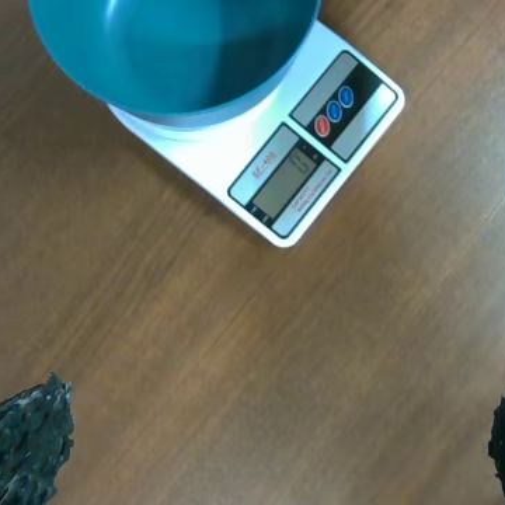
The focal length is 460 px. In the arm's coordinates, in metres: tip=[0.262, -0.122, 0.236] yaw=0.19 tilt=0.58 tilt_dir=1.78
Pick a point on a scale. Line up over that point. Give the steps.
Scale: at (275, 159)
Where the gripper would land: (291, 338)
Gap right in the image ≈ -0.013 m
Gap up in the image ≈ 0.130 m
Image right, in the arm's axes = (cos(yaw), sin(yaw)) = (cos(0.19), sin(0.19)) = (0.982, 0.189)
Image up, in the arm's axes = (-sin(yaw), cos(yaw)) = (-0.189, 0.982)
Move = gap right × image right + gap up × image up = -0.013 × (0.982, 0.189) + 0.130 × (-0.189, 0.982) = (-0.037, 0.125) m
Target = tip + move = (0.262, -0.122) + (-0.037, 0.125) = (0.225, 0.003) m
Distance to move = √((-0.037)² + 0.125²) = 0.130 m
Lined up already (within 0.02 m)? 0.130 ≥ 0.02, so no
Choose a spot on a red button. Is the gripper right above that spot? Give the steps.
Red button: at (321, 125)
Where the gripper would land: (291, 338)
Gap right in the image ≈ 0.021 m
Gap up in the image ≈ 0.157 m
Image right, in the arm's axes = (cos(yaw), sin(yaw)) = (cos(0.19), sin(0.19)) = (0.982, 0.189)
Image up, in the arm's axes = (-sin(yaw), cos(yaw)) = (-0.189, 0.982)
Move = gap right × image right + gap up × image up = 0.021 × (0.982, 0.189) + 0.157 × (-0.189, 0.982) = (-0.009, 0.158) m
Target = tip + move = (0.262, -0.122) + (-0.009, 0.158) = (0.253, 0.036) m
Distance to move = √((-0.009)² + 0.158²) = 0.158 m
Lined up (within 0.02 m)? 0.158 ≥ 0.02, so no
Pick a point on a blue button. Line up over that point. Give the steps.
Blue button: at (347, 96)
Where the gripper would land: (291, 338)
Gap right in the image ≈ 0.040 m
Gap up in the image ≈ 0.180 m
Image right, in the arm's axes = (cos(yaw), sin(yaw)) = (cos(0.19), sin(0.19)) = (0.982, 0.189)
Image up, in the arm's axes = (-sin(yaw), cos(yaw)) = (-0.189, 0.982)
Move = gap right × image right + gap up × image up = 0.040 × (0.982, 0.189) + 0.180 × (-0.189, 0.982) = (0.005, 0.184) m
Target = tip + move = (0.262, -0.122) + (0.005, 0.184) = (0.267, 0.062) m
Distance to move = √(0.005² + 0.184²) = 0.184 m
Lined up already (within 0.02 m)? 0.184 ≥ 0.02, so no
